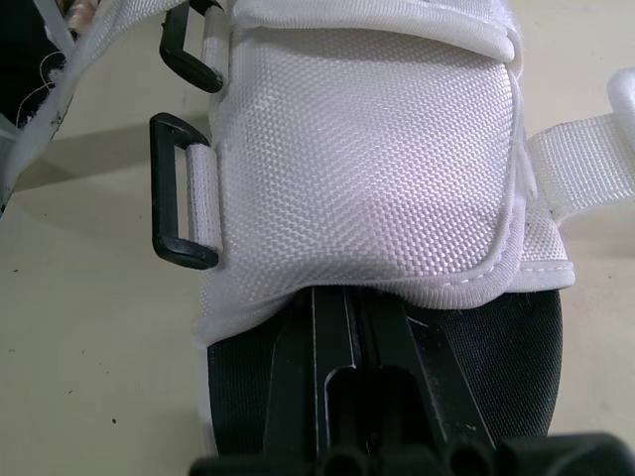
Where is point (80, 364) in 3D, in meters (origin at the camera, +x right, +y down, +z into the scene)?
(-0.079, 0.041, 0.128)

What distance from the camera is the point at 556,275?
0.335ft

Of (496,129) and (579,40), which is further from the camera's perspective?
(579,40)

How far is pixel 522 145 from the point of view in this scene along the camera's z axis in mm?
105

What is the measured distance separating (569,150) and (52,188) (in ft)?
0.627

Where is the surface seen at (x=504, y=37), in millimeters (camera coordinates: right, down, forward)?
(50, -55, 104)

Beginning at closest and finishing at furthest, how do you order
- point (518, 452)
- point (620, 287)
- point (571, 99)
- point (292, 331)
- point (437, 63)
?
1. point (518, 452)
2. point (292, 331)
3. point (437, 63)
4. point (620, 287)
5. point (571, 99)

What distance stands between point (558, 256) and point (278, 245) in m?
0.077

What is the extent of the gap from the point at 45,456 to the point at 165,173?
0.098 meters

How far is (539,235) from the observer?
103 millimetres

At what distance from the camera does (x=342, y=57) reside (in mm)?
97

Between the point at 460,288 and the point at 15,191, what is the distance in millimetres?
179

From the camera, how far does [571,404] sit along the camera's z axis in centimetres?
12.2

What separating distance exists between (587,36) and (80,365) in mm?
313

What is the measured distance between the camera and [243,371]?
0.292 feet

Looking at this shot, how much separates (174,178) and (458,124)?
0.069 metres

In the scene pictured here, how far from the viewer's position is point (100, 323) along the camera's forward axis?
0.134 meters

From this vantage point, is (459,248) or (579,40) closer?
(459,248)

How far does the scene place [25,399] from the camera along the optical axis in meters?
0.121

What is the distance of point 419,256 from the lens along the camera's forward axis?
0.076 meters

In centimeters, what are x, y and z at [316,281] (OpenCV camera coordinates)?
(-0.1, 0.8, 7.5)

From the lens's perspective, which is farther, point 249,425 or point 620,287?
point 620,287

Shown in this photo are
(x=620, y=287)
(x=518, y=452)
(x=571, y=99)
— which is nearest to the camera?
(x=518, y=452)
